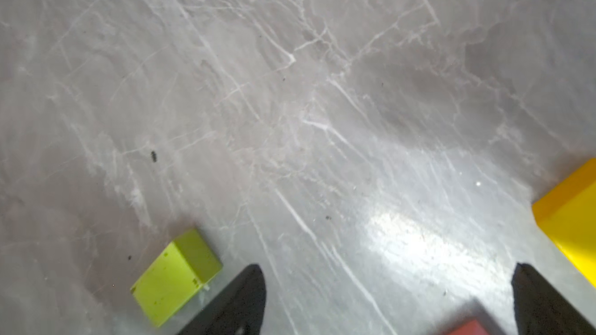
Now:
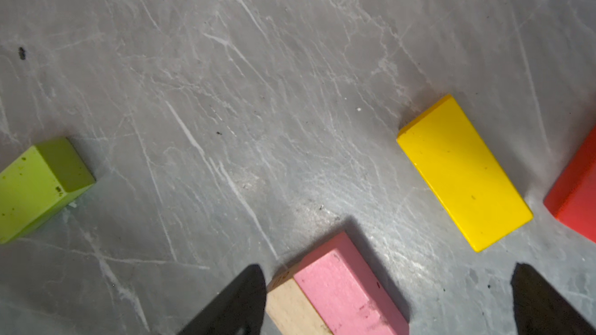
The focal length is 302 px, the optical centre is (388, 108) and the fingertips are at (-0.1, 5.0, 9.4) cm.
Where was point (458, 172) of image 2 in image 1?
out of view
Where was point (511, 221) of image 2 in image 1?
out of view
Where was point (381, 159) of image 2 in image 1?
[511, 238]
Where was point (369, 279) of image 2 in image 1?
out of view
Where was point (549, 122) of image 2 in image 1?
out of view
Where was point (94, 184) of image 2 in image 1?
[221, 269]
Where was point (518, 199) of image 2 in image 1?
out of view
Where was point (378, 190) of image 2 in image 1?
[512, 274]
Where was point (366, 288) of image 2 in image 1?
out of view
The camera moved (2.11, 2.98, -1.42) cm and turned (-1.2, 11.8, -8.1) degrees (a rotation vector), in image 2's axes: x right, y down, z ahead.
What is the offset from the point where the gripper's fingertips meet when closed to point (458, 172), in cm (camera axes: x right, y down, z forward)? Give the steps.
In image 1: out of view, so can't triangulate
Depth ≈ 12.9 cm
Right of the camera = (x − centre x) × depth / focal length = (458 − 388) × 12.9 / 302 = 3.0 cm
Down from the camera = (y − centre y) × depth / focal length = (172 − 108) × 12.9 / 302 = 2.7 cm
From the fingertips = (right, down, depth) − fingertips = (3.0, 2.7, 12.9) − (-0.1, 5.0, 9.4) = (3.1, -2.3, 3.5) cm
If I closed now, would that point be between the fingertips? no
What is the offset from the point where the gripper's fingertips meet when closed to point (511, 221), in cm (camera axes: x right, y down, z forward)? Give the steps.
In image 1: out of view, so can't triangulate
Depth ≈ 12.9 cm
Right of the camera ≈ 5.3 cm
Down from the camera ≈ 4.5 cm
From the fingertips = (right, down, depth) − fingertips = (5.3, 4.5, 12.9) − (-0.1, 5.0, 9.4) = (5.4, -0.5, 3.5) cm
If I closed now, would that point be between the fingertips? no
